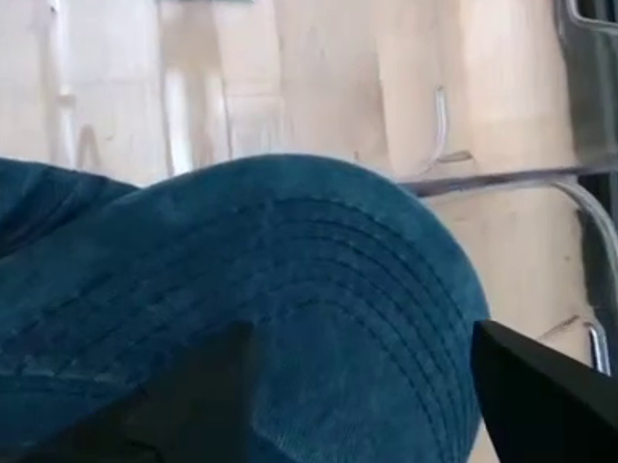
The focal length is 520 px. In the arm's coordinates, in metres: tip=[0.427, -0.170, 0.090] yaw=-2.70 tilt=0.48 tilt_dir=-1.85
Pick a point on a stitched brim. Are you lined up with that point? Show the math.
Stitched brim: pixel (321, 266)
Going straight down, the gripper lands at: (359, 341)
Gap right in the picture ≈ -0.007 m
Gap up in the picture ≈ 0.015 m
Picture right, in the arm's axes = (cos(yaw), sin(yaw)) = (cos(-2.70), sin(-2.70)) = (-0.904, -0.427)
Picture up, in the arm's axes = (-sin(yaw), cos(yaw)) = (0.427, -0.904)
Move = gap right × picture right + gap up × picture up = -0.007 × (-0.904, -0.427) + 0.015 × (0.427, -0.904) = (0.013, -0.011) m
New position = tip + move = (0.427, -0.170) + (0.013, -0.011) = (0.440, -0.181) m
Length of the move = √(0.013² + (-0.011)²) = 0.017 m
Lined up (within 0.02 m)? 0.017 < 0.02, so yes
